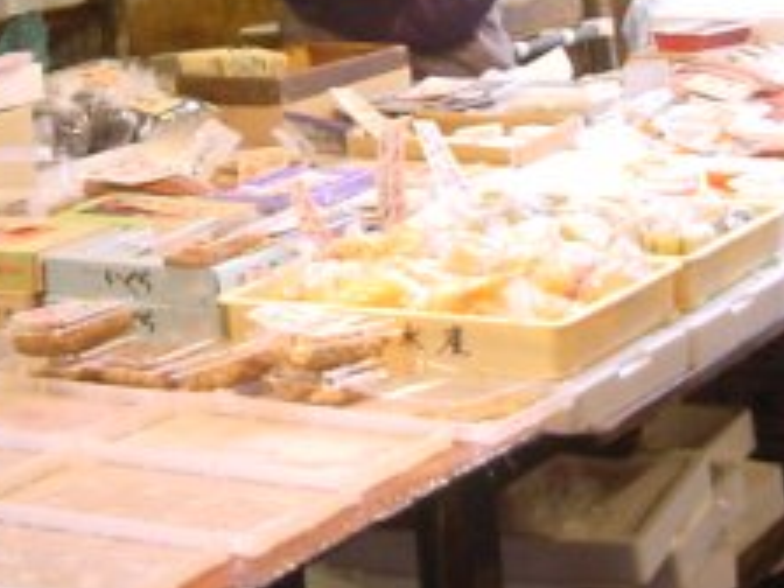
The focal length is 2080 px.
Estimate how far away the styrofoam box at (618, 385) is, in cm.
371.5
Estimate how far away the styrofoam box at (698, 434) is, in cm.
497.7
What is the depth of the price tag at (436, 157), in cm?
458.6
